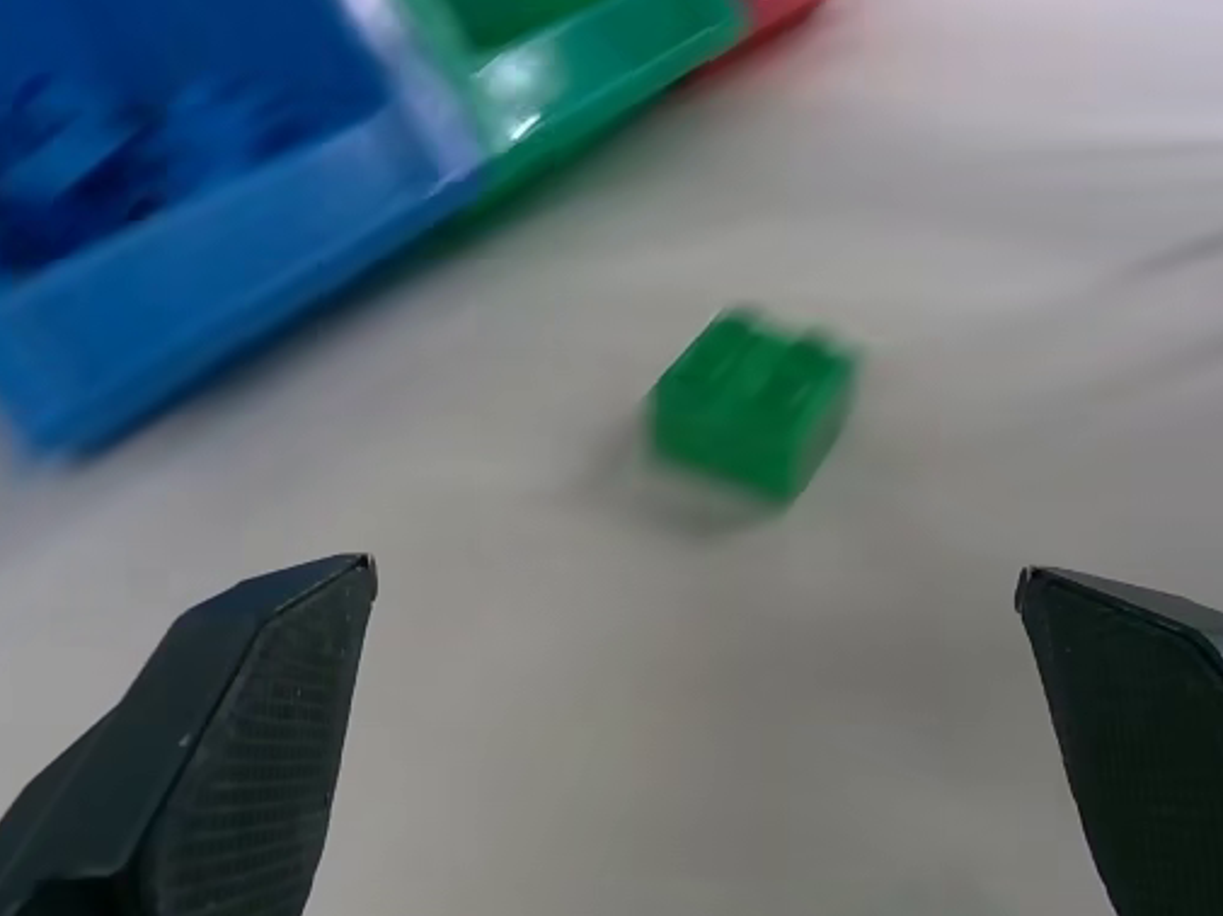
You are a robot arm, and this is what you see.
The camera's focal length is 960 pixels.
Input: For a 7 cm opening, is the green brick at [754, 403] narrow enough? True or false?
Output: True
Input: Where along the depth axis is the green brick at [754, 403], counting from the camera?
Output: Around 19.0 cm
